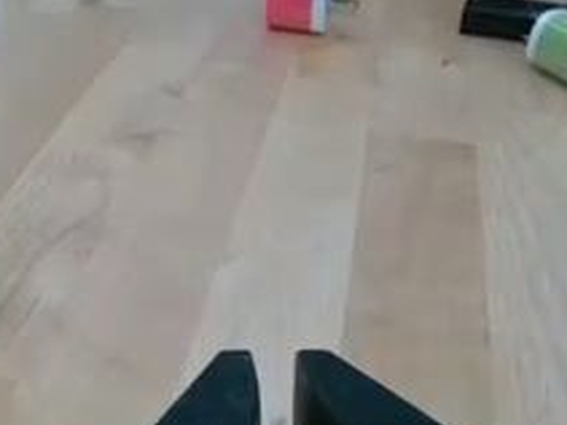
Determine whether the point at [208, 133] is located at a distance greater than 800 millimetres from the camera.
No.
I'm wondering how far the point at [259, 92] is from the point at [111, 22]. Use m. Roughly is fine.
0.12 metres.
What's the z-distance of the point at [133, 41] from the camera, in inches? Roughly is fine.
19 inches.
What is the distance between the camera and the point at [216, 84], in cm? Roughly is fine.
45 centimetres.
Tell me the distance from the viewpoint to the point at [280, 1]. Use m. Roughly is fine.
0.50 metres.
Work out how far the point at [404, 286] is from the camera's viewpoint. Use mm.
314 millimetres.
